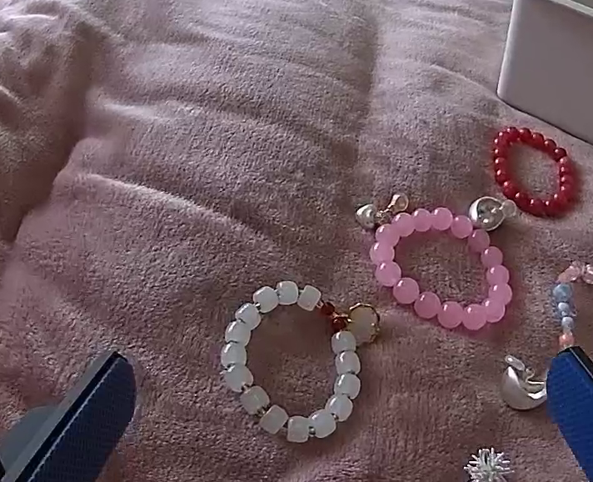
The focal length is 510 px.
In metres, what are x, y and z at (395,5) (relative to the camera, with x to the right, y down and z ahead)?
(0.093, -0.226, 0.449)

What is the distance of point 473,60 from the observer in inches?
15.26

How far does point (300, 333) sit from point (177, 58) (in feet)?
0.712

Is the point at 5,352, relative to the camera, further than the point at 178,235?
No

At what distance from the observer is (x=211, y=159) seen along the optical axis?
0.268 meters

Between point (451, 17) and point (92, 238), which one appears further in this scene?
point (451, 17)

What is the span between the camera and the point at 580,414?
0.090m

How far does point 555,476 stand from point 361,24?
369 mm

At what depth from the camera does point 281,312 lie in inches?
8.70

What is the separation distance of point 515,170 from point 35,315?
0.920 feet

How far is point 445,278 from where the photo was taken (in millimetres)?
243

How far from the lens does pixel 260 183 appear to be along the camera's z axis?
26.2 centimetres

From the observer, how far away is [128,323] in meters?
0.203

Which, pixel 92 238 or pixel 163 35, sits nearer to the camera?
pixel 92 238

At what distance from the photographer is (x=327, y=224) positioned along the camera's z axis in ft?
0.840

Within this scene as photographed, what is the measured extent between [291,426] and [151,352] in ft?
0.203

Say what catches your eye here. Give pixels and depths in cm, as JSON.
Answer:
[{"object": "pink blanket", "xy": [81, 136], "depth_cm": 29.9}]

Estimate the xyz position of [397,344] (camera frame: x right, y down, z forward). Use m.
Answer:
(0.043, 0.045, 0.216)
